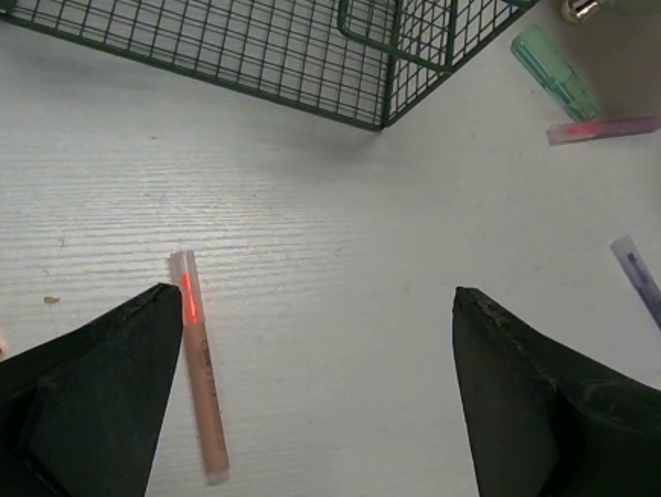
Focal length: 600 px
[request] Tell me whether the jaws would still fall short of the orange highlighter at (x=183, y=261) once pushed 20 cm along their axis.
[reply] no
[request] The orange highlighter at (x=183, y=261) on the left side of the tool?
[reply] yes
